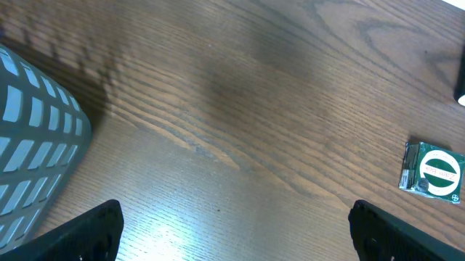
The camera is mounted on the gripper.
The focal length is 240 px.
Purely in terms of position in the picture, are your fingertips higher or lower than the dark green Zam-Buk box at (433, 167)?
Lower.
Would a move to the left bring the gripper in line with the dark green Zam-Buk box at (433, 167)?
Nope.
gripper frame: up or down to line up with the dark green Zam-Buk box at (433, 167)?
Down.
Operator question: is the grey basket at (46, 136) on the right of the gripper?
Nope.
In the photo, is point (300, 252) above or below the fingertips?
Below.
